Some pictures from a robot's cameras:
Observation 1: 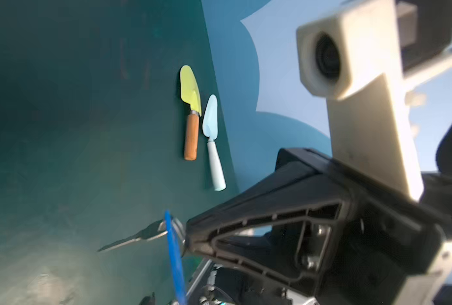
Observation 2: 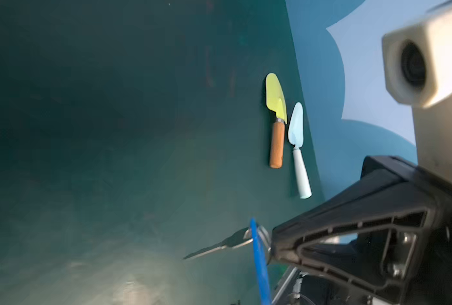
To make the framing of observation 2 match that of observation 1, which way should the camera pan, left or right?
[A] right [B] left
A
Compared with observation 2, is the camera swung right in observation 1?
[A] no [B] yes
B
